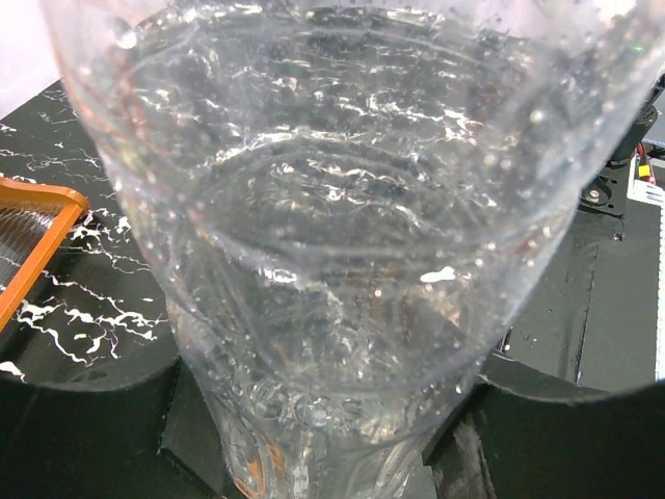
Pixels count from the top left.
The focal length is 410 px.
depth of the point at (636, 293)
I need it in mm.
385 millimeters
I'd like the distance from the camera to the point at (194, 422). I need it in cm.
8.3 centimeters
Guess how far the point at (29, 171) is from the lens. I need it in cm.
53.0 centimeters
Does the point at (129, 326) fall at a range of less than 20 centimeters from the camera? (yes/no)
No
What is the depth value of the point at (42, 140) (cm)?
56.4 centimeters
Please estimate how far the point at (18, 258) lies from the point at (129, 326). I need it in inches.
6.8 inches
